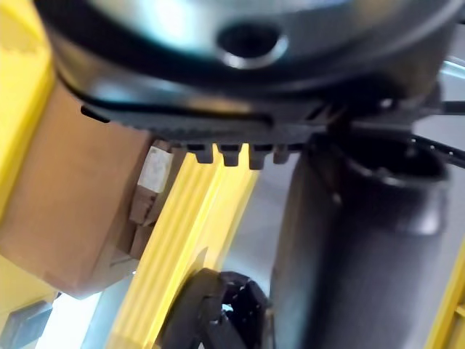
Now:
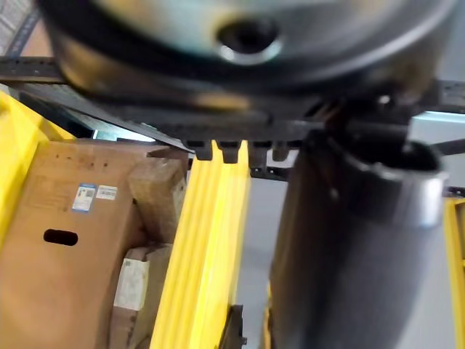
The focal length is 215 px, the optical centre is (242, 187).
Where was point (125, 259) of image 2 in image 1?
[152, 146]
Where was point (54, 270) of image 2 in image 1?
[88, 140]
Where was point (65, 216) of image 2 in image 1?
hidden
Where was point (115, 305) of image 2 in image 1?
[138, 184]
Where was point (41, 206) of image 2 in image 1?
hidden
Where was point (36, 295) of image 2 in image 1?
[70, 160]
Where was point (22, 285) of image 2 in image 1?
[58, 148]
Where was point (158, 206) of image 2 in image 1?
hidden
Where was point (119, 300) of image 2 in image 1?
[143, 180]
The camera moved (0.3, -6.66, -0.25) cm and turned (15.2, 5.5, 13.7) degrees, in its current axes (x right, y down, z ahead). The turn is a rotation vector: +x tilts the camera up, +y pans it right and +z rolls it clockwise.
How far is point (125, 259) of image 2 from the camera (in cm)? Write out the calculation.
Same point in image 1: (152, 146)
Lens distortion: small
With the camera's turn undone = (152, 146) rotated by (-15.2, -5.5, -13.7) degrees = (126, 229)
Shift in y = 229 − 259 = -30 px
Pixels from centre = 229 − 187 = 42 px
Depth = (focal length × move down − pixels from centre × move ahead) ÷ shift = (215 × (-6.66) − 42 × (-0.25)) ÷ (-30) = (-1431.9 − (-10.5)) ÷ (-30) = -1421.4 ÷ (-30) = 47.4 cm
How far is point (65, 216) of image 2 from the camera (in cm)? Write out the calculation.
Same point in image 1: hidden, so can't triangulate
Depth by eye ≈ 48.6 cm
